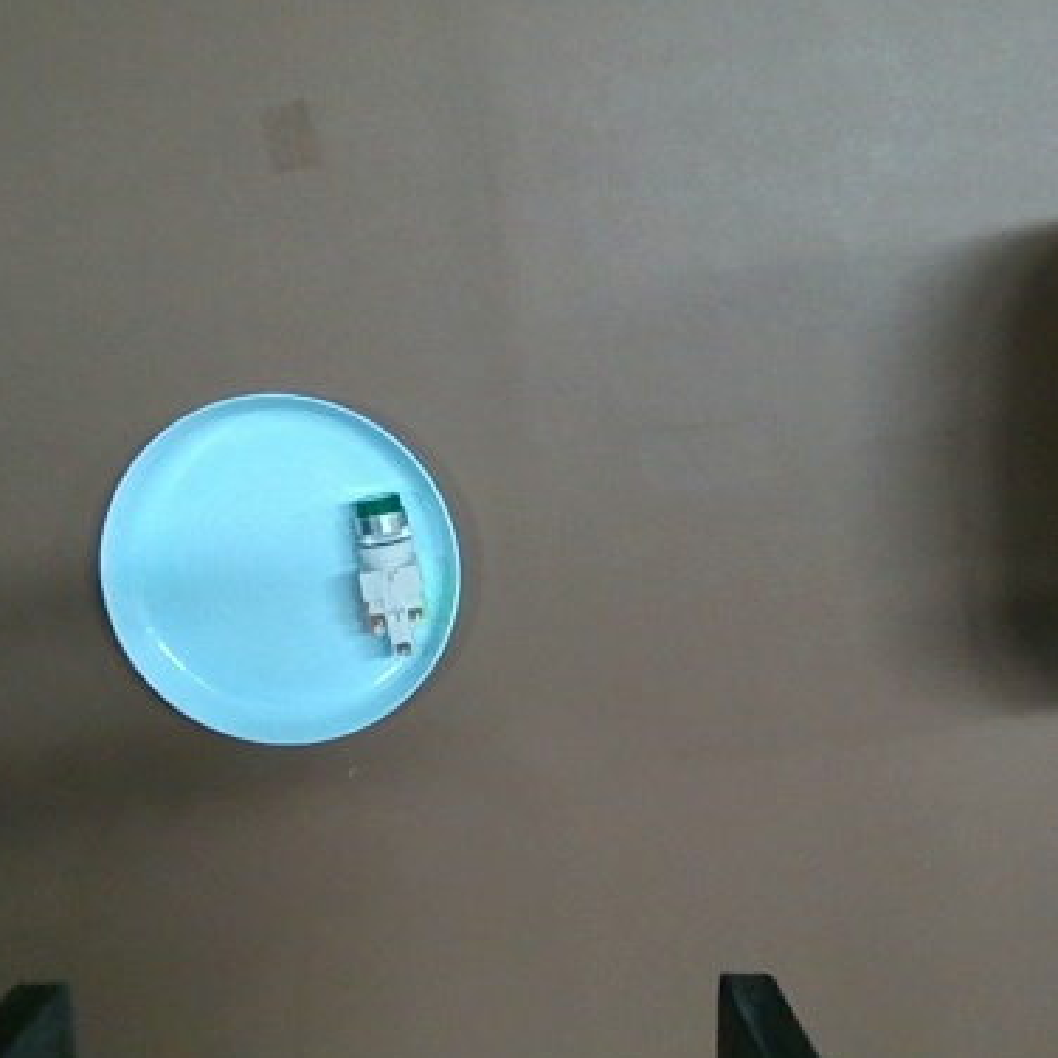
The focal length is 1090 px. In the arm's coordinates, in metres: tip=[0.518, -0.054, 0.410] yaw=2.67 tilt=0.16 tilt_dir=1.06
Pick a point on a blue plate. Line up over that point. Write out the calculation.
Blue plate: pixel (226, 550)
Going straight down, the gripper lands at: (454, 521)
Offset right in the picture ~ -0.119 m
Offset up in the picture ~ -0.015 m
Picture right, in the arm's axes = (cos(yaw), sin(yaw)) = (cos(2.67), sin(2.67)) = (-0.891, 0.454)
Picture up, in the arm's axes = (-sin(yaw), cos(yaw)) = (-0.454, -0.891)
Move = offset right * picture right + offset up * picture up = -0.119 * (-0.891, 0.454) + (-0.015) * (-0.454, -0.891) = (0.113, -0.041) m
Goal = tip + move = (0.518, -0.054) + (0.113, -0.041) = (0.631, -0.095) m
Length of the move = sqrt(0.113**2 + (-0.041)**2) = 0.120 m
Already lined up (within 0.02 m)? 0.120 >= 0.02, so no
